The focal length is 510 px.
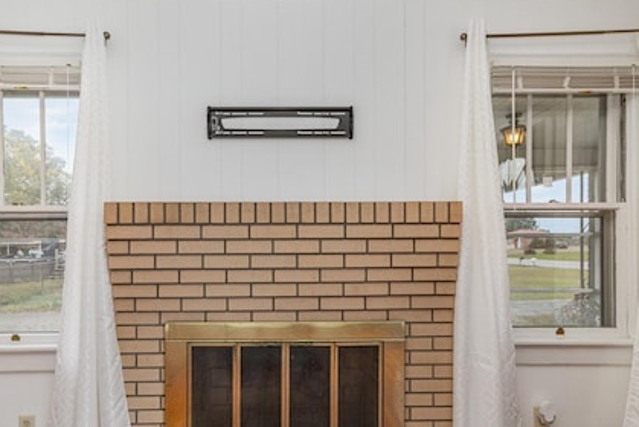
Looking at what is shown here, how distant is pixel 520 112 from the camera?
8.58ft

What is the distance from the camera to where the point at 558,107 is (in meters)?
2.66

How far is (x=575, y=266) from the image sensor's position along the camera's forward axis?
2.63m

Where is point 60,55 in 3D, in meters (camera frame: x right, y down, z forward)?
(-1.21, -0.73, 2.35)

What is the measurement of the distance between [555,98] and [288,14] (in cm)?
138

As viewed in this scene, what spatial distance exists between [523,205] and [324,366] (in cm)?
124

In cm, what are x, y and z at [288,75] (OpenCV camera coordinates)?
(-15, -64, 244)

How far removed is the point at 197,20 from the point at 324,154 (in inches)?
33.9

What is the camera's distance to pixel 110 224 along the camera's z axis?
2.18 m

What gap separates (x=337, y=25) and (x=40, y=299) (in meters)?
1.95

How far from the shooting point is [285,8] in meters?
2.46

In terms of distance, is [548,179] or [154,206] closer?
[154,206]

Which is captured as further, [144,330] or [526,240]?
[526,240]

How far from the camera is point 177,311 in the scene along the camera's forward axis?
2.22m

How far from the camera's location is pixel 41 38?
2.34 m

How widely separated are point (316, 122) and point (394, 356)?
1.14 meters

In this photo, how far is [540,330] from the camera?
2.56 metres

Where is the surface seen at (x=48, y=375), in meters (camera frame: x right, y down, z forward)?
(-1.27, 0.76, 2.24)

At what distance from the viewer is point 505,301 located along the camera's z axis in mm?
2285

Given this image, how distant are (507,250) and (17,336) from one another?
7.79ft
